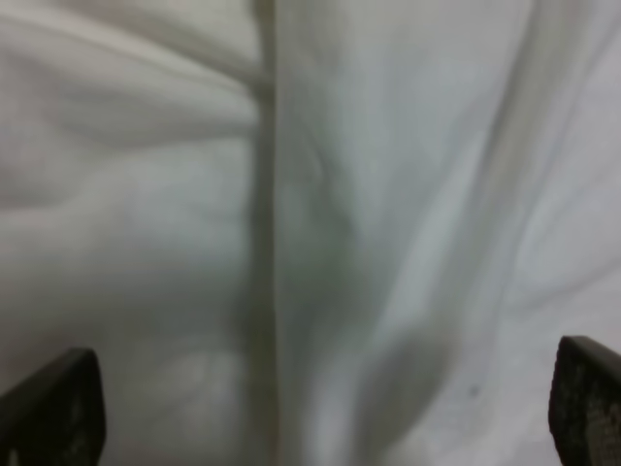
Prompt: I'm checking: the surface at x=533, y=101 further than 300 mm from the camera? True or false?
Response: false

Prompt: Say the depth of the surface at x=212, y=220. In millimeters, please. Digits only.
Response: 160

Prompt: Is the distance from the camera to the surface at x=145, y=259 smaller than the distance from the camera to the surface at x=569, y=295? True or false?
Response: true

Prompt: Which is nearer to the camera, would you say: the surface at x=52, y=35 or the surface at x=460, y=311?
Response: surface at x=52, y=35

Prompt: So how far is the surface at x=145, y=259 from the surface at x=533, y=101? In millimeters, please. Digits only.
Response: 116

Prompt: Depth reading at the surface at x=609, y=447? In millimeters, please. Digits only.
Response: 100

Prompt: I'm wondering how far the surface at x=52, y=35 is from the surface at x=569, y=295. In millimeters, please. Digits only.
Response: 180

